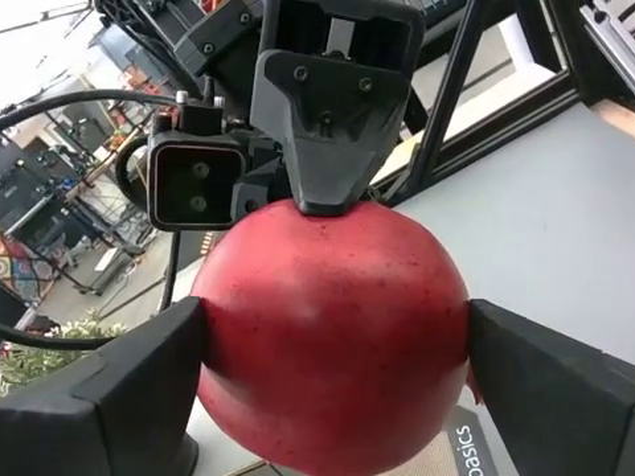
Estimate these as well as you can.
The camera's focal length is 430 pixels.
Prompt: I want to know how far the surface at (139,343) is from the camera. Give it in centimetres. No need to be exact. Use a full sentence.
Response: Seen from the camera, the surface at (139,343) lies at a depth of 8 cm.

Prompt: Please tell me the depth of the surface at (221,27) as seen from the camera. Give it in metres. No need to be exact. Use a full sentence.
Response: The estimated depth of the surface at (221,27) from the camera is 0.24 m.

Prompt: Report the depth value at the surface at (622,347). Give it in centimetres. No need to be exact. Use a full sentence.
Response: The z-distance from the camera to the surface at (622,347) is 29 cm.

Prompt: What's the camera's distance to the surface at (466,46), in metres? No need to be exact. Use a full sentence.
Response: The camera sees the surface at (466,46) at a depth of 0.46 m.

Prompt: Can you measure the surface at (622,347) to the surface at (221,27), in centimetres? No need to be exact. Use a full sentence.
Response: The segment joining the surface at (622,347) and the surface at (221,27) has a length of 33 cm.

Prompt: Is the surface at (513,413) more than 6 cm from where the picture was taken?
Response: Yes

